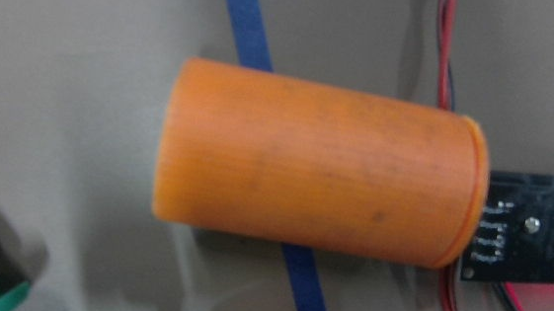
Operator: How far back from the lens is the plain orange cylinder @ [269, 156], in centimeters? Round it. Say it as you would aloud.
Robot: eleven centimetres
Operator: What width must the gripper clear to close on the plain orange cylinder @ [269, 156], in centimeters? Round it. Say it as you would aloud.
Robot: four centimetres
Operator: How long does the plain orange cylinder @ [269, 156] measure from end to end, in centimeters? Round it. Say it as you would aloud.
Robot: eight centimetres
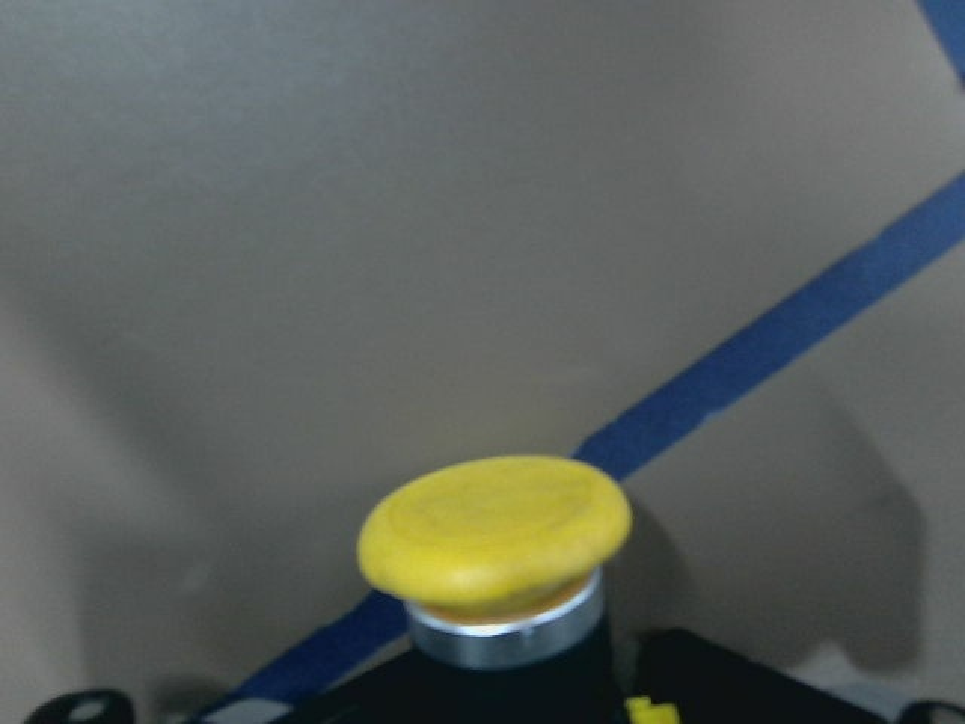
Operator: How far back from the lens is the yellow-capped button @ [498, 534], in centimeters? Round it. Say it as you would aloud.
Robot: ten centimetres
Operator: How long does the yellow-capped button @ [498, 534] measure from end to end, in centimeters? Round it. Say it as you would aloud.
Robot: four centimetres
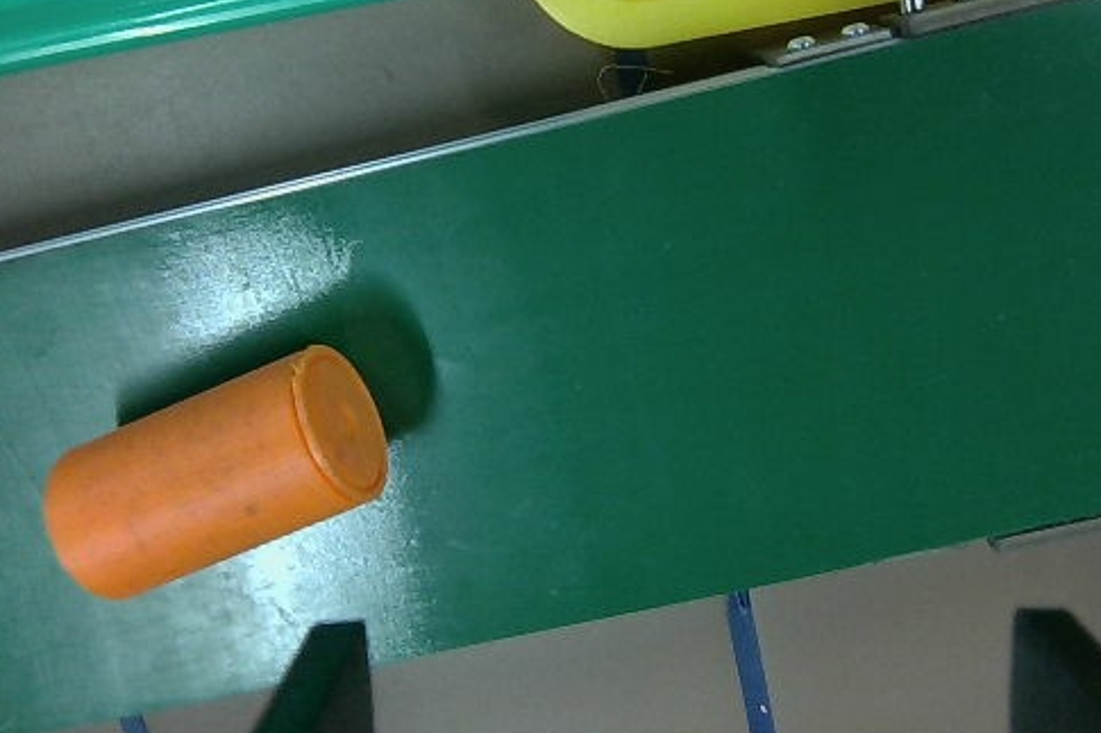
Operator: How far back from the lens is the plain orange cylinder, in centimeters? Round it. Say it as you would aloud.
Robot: twenty-eight centimetres
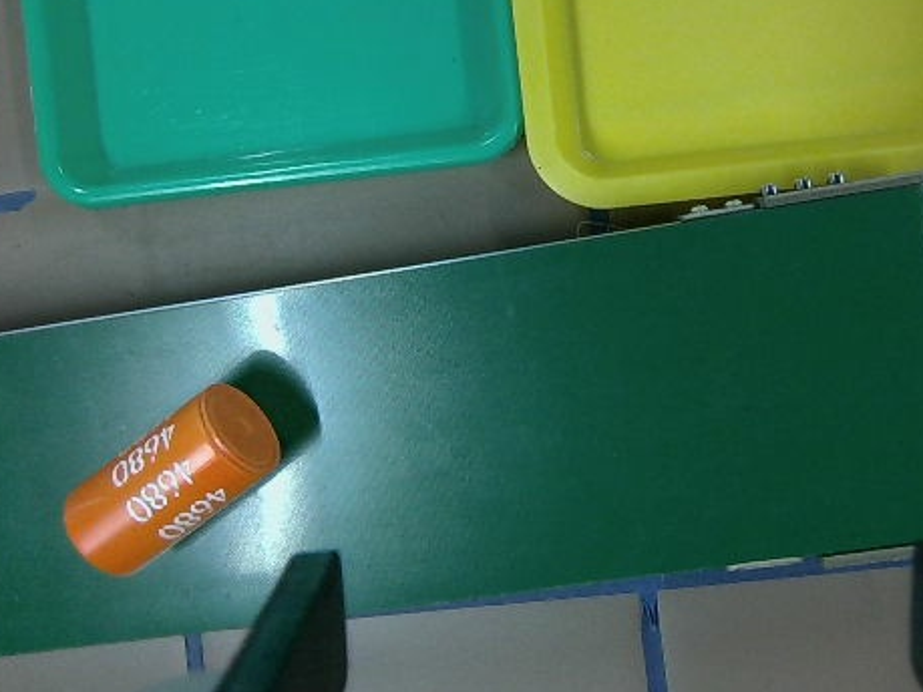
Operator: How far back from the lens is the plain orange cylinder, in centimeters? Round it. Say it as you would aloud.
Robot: forty centimetres
